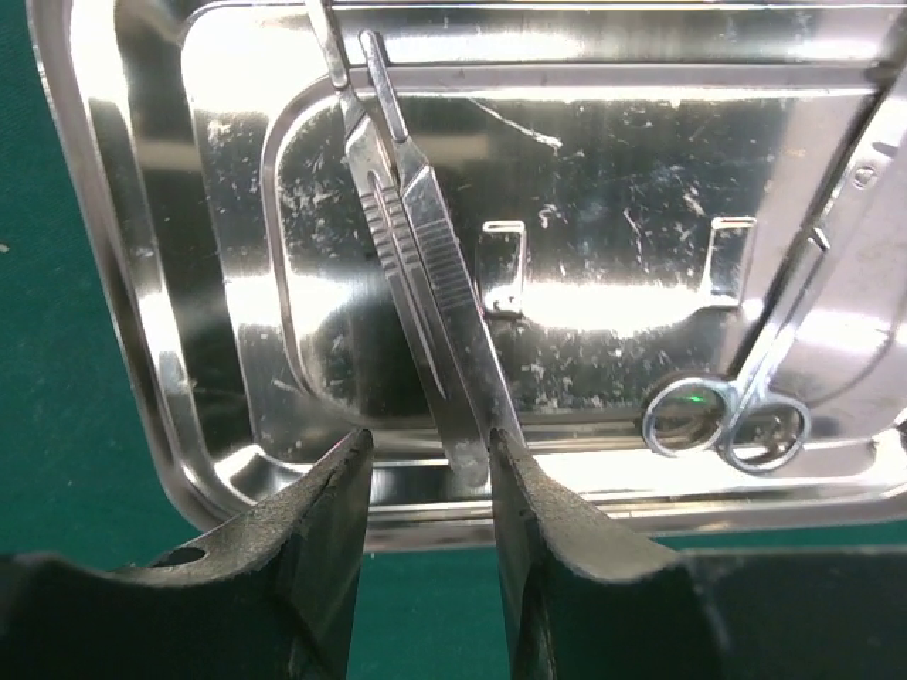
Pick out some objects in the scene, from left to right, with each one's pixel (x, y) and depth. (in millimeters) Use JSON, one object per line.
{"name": "silver scissors", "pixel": [447, 335], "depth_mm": 146}
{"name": "stainless steel tray", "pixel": [627, 186], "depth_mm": 133}
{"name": "silver scissors", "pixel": [822, 242], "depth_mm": 142}

